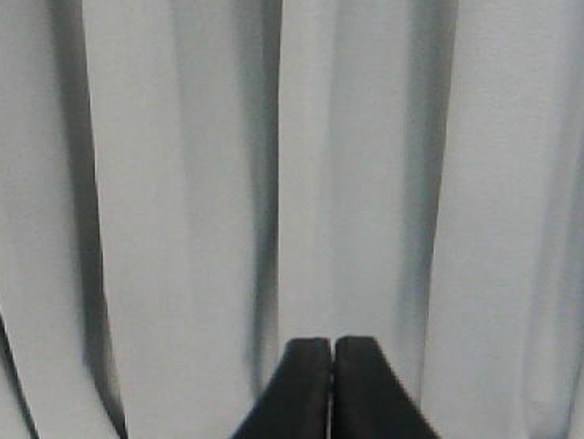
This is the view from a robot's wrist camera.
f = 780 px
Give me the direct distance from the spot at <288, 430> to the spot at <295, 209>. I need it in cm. 46 centimeters
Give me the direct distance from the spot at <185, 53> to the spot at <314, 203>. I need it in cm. 13 centimeters
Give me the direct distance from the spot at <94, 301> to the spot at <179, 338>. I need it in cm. 7 centimeters
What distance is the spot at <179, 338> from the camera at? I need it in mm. 606 millimeters
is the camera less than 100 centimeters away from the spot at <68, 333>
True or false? True
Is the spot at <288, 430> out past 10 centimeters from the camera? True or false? False
